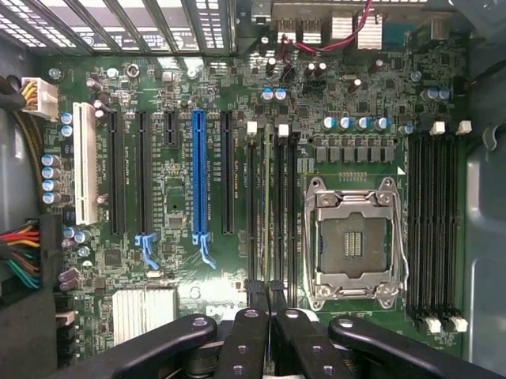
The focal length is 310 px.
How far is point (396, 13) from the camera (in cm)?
20.9
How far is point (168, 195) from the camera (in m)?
0.235
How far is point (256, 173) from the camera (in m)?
0.236
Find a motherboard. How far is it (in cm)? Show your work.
Position in the image: (209, 175)
Opposite edges: (45, 201), (464, 196)
Size in pixels = √((464 - 45)² + (201 - 196)²) = 419 px
True size ≈ 31.8 cm
Distance from the camera = focal length · true size / size in pixels = 310 · 31.8 / 419 = 23.5 cm
